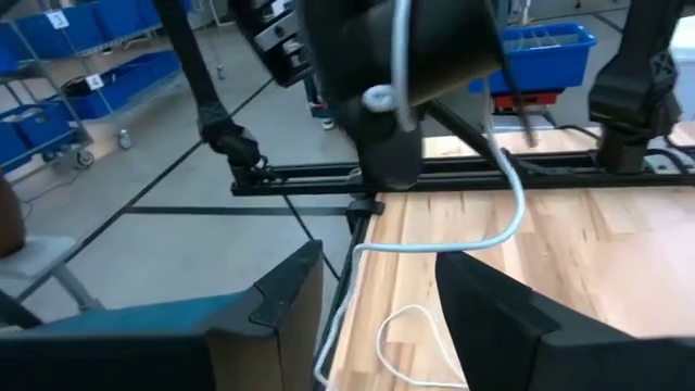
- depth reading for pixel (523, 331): 0.06 meters
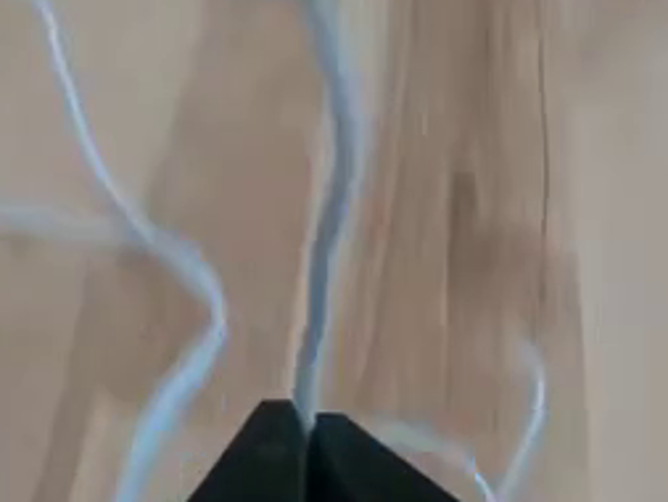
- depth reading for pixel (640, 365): 0.26 meters
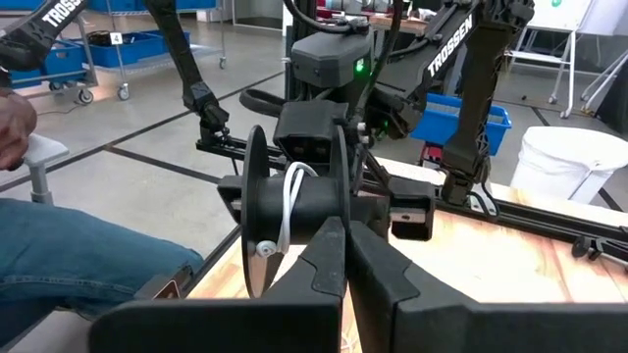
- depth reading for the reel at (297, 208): 0.12 meters
